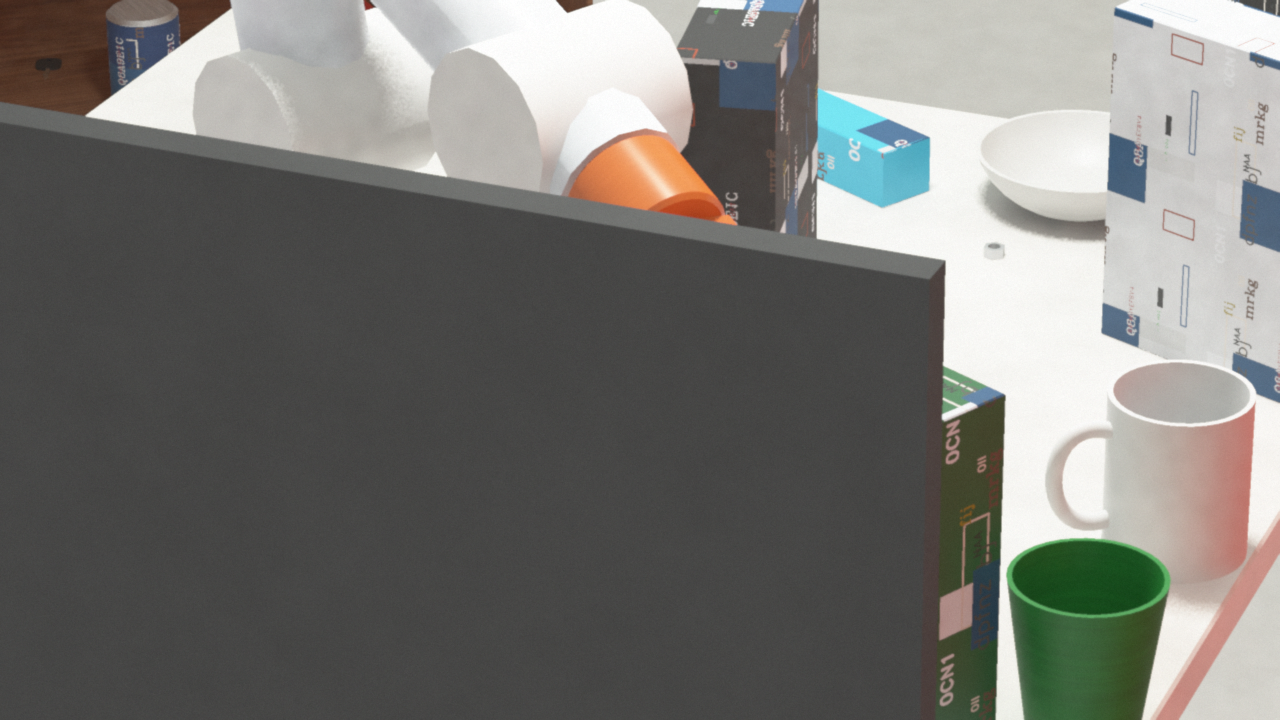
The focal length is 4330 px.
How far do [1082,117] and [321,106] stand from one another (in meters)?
0.593

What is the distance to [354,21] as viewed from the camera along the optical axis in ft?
8.599

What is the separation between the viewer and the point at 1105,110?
500.3cm

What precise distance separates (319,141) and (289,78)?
42mm

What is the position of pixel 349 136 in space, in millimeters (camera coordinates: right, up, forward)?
(-175, 135, 2613)

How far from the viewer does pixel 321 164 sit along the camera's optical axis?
73.89 inches

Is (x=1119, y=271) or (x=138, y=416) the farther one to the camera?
(x=1119, y=271)

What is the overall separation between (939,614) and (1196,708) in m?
1.651

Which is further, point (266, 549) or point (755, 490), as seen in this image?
point (266, 549)

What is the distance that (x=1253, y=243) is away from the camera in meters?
2.596

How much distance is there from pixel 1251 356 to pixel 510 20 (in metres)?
0.503

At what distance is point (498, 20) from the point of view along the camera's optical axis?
249.6 cm

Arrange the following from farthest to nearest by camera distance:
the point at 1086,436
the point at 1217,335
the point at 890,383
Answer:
1. the point at 1217,335
2. the point at 1086,436
3. the point at 890,383

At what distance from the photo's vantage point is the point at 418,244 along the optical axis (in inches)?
73.22

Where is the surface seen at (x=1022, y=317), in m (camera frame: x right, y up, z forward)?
(0.241, 0.027, 2.734)

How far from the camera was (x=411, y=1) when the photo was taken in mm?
2516

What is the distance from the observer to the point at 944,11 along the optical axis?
5.283 meters

